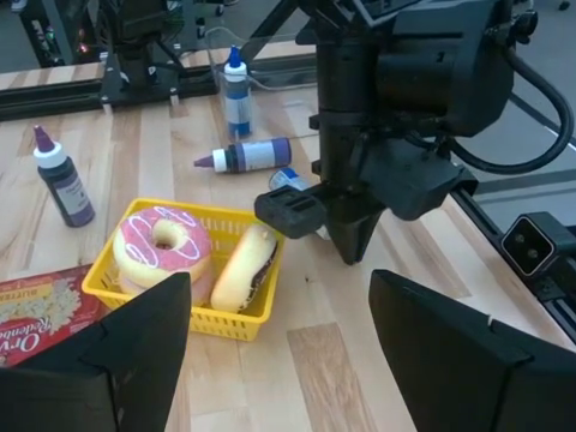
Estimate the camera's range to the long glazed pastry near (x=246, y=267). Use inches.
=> 11.7 in
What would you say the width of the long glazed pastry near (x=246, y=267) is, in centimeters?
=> 3.2 cm
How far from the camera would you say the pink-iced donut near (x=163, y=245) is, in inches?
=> 13.8 in
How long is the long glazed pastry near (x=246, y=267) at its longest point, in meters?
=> 0.075 m
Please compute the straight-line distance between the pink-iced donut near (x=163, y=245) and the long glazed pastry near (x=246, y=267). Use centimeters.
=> 9.2 cm
